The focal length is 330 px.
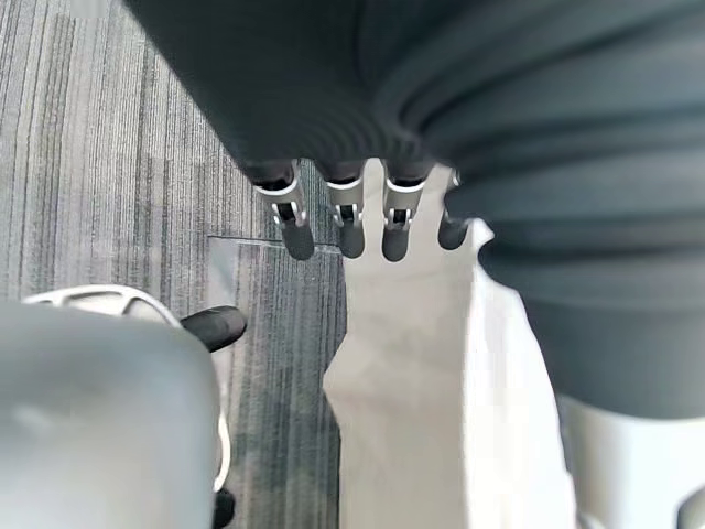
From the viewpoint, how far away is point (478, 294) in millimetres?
229

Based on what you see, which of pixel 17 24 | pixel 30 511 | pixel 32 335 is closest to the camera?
pixel 30 511

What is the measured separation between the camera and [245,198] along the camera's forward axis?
0.563 meters

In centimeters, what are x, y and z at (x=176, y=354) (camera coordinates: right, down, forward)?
(-9.3, 4.0, 16.8)

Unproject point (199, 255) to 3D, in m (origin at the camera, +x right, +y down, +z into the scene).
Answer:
(-0.265, -0.032, 0.547)

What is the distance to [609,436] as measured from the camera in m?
0.065

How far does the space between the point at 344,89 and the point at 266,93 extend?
0.017 meters

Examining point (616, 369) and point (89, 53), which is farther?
point (89, 53)

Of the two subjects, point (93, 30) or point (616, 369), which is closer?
point (616, 369)

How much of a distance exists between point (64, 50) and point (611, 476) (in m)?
0.771

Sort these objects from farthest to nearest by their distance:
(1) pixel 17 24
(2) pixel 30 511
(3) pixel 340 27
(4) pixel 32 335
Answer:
(1) pixel 17 24
(4) pixel 32 335
(2) pixel 30 511
(3) pixel 340 27

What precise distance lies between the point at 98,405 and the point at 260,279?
452mm

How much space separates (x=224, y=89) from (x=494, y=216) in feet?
0.198

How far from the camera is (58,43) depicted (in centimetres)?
50.2

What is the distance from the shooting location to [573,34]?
0.042 m

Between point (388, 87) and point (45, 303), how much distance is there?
0.202 m

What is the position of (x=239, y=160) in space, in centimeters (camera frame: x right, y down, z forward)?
(-3.5, -3.3, 9.6)

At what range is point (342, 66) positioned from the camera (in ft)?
0.198

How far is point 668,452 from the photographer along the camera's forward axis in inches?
2.40

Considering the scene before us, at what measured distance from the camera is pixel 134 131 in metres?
0.526

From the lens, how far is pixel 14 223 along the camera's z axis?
1.597 feet

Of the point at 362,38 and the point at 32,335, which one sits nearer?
the point at 362,38

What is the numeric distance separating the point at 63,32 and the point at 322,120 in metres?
0.707
